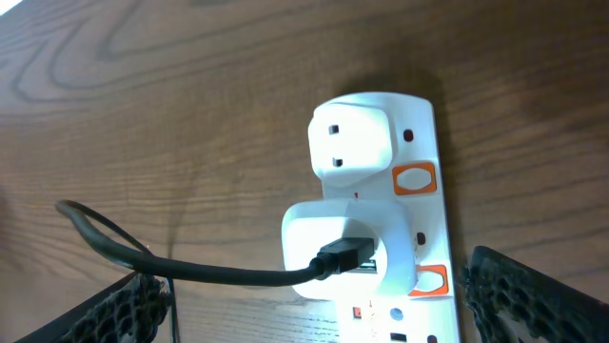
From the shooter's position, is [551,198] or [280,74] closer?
[551,198]

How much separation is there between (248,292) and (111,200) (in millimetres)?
185

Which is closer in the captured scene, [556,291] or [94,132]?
[556,291]

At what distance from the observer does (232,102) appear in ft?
0.80

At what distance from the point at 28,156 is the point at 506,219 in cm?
52.1

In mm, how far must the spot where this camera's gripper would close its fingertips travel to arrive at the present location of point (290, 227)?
66

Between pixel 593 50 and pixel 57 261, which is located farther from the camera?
pixel 57 261

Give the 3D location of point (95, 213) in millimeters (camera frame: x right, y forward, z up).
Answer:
(-224, 333, -48)

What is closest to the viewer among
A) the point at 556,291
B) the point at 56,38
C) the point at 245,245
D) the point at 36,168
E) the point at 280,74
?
the point at 556,291

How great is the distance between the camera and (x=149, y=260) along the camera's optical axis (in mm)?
83

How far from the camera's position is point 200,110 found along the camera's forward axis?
0.851 feet

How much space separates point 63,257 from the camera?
36.8 cm

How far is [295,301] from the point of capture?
22.7cm

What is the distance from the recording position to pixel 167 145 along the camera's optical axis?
279 millimetres

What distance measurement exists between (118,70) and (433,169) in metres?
0.31

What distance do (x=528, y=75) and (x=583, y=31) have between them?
28 mm

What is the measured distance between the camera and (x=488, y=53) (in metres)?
0.17

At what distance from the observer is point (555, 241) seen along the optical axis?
160mm

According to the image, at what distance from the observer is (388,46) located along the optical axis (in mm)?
189

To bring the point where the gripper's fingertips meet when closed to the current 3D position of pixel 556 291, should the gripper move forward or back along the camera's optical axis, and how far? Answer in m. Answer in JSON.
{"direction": "back", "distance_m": 0.031}

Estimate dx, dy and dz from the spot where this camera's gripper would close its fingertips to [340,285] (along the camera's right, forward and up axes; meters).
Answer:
(0.019, 0.054, -0.021)

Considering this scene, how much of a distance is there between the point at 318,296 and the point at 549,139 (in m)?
0.14

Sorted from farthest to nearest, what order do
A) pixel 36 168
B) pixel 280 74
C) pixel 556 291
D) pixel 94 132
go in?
pixel 36 168, pixel 94 132, pixel 280 74, pixel 556 291

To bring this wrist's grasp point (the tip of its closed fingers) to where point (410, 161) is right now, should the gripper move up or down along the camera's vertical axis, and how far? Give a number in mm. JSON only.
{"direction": "up", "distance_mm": 39}

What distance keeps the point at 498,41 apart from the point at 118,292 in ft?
0.66

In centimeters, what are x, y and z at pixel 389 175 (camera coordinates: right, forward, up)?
(4.7, 16.4, -0.3)

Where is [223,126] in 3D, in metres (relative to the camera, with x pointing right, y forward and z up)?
(-0.063, 0.250, 0.035)
